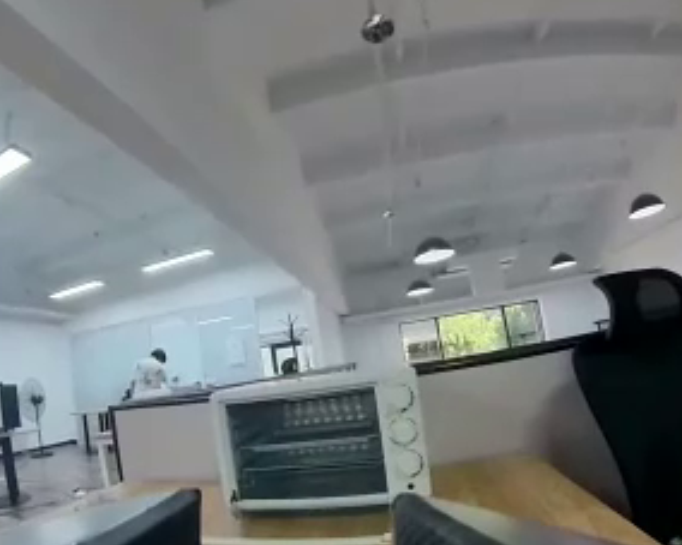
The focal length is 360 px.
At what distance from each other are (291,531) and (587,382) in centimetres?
66.7

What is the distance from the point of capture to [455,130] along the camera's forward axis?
440.2cm

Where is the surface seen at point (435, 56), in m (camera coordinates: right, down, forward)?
(0.932, -2.070, 3.282)

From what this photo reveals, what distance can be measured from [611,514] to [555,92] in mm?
4705

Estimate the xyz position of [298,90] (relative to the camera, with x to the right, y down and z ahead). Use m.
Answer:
(-0.375, -1.785, 3.394)

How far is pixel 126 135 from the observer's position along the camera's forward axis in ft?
4.541

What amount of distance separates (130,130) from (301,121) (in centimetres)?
266.8

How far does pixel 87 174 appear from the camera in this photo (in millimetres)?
3579

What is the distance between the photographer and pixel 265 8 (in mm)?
2449

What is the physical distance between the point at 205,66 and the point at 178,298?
13.897ft

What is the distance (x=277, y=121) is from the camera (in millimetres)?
3680

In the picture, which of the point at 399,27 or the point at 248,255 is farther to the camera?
the point at 248,255

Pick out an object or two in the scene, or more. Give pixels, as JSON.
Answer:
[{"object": "oven", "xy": [313, 442]}]

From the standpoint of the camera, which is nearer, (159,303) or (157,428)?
(157,428)

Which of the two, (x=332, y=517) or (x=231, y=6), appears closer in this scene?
(x=332, y=517)

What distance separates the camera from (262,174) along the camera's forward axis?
300.7cm

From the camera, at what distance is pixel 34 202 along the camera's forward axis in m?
3.665

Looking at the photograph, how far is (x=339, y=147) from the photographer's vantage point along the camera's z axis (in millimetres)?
4402
